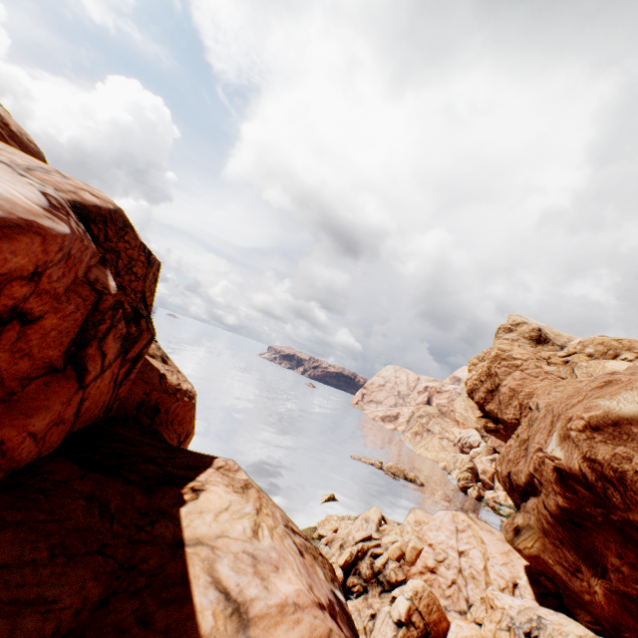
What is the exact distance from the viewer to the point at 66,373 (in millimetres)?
8625

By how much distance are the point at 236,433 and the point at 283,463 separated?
1252 centimetres

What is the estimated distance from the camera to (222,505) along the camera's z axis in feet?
30.3

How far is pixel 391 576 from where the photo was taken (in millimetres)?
29719

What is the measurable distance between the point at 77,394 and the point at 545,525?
26.5 meters

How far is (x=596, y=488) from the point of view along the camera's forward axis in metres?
16.9

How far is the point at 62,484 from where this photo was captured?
763 centimetres

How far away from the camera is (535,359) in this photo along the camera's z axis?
5684cm

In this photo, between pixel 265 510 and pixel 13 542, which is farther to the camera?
pixel 265 510

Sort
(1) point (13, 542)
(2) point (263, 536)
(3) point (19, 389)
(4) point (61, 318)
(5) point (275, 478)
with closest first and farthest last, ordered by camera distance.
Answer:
(1) point (13, 542) → (3) point (19, 389) → (4) point (61, 318) → (2) point (263, 536) → (5) point (275, 478)

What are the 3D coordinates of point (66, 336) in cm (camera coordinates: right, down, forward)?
(-676, 47, 854)

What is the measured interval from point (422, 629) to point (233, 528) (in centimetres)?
2535

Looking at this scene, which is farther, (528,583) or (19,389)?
(528,583)

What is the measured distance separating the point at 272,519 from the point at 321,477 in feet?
172

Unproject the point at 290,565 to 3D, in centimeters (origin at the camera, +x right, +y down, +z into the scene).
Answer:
(-74, 645, 834)

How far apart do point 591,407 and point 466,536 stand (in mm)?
18854

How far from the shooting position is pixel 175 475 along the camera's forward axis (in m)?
9.94

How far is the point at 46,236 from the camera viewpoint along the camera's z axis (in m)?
6.31

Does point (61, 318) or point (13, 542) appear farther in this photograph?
point (61, 318)

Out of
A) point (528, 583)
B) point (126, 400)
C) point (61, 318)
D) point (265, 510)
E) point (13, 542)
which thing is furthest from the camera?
point (528, 583)

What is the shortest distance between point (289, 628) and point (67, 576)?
175 inches

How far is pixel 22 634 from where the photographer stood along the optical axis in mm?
4641

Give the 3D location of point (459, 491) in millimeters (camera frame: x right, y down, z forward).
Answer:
(34576, 42697, 78750)
